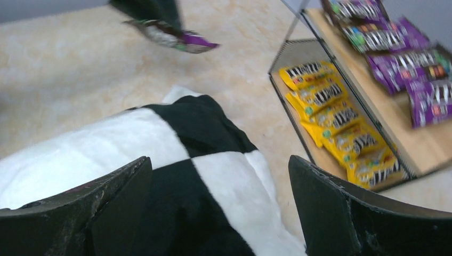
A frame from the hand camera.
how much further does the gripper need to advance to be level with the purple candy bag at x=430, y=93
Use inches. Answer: 4.9
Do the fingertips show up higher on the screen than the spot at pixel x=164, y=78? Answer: no
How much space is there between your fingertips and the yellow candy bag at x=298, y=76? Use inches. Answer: 15.4
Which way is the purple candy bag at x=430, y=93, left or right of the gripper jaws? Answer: right
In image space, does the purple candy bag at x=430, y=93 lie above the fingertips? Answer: yes
